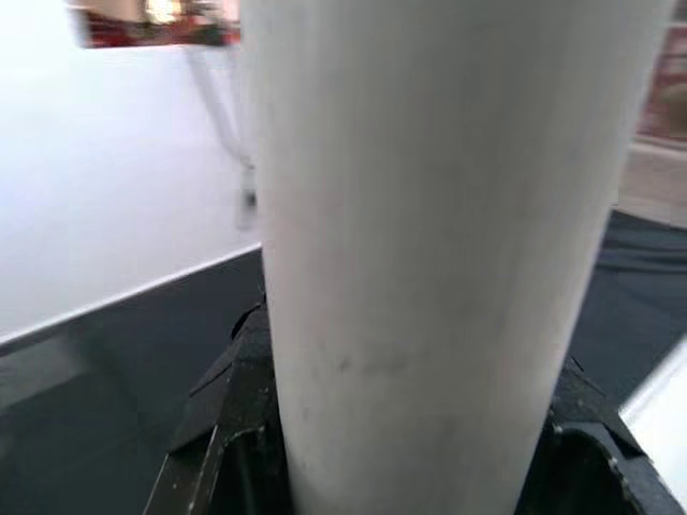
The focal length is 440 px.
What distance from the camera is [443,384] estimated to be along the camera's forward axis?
0.05m

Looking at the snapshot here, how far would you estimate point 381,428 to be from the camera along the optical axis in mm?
52

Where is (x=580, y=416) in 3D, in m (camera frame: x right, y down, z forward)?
(0.034, 0.024, 0.062)

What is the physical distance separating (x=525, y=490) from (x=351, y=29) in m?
0.07

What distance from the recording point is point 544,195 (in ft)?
0.15

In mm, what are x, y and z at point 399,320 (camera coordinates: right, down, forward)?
(7, 8, 50)

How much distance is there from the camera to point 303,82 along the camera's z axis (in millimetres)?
44

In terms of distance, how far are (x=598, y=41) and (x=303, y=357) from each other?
0.150 ft

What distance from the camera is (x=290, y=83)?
0.04 m

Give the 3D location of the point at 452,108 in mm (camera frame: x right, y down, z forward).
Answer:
(11, -13, 41)

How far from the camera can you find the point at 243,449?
0.06m

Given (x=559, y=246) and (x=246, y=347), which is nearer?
(x=559, y=246)

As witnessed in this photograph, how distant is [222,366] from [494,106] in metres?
0.06

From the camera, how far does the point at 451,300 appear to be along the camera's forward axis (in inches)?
1.92

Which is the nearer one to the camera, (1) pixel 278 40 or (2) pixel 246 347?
(1) pixel 278 40

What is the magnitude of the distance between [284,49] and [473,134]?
0.02m

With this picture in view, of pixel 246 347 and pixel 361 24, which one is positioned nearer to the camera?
pixel 361 24

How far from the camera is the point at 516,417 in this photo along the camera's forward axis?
5.5 centimetres

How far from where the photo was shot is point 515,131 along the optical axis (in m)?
0.04
